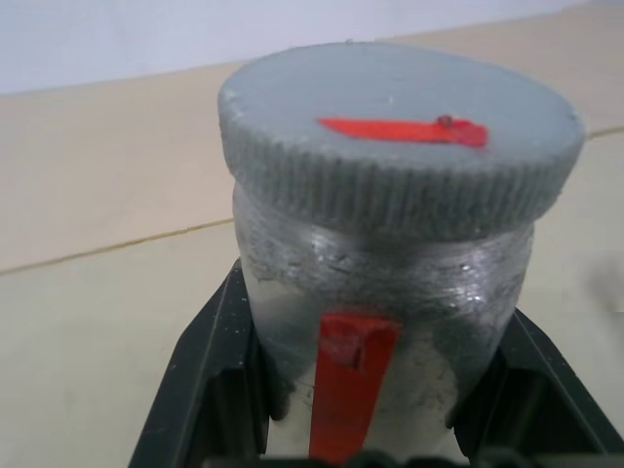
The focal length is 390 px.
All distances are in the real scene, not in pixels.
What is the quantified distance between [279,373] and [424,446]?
0.03 meters

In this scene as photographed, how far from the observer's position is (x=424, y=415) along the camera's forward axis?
6.2 cm

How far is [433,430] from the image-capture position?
0.214 ft

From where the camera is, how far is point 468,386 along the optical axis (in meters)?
0.06

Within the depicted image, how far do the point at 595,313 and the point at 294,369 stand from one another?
0.15 meters

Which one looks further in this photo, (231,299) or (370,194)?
(231,299)

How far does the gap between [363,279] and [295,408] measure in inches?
1.12

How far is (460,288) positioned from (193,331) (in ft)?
0.14

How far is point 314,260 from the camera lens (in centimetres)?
5.3

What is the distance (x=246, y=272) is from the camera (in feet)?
0.20

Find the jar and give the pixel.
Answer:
(390, 322)

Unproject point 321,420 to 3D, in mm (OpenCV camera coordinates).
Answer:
(2, 30, 62)

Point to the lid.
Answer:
(400, 126)

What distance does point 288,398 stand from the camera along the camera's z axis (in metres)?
0.07

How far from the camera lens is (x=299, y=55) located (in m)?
0.07

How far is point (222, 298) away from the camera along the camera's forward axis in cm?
7.1

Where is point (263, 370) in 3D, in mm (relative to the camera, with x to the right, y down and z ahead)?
(-8, 23, 66)
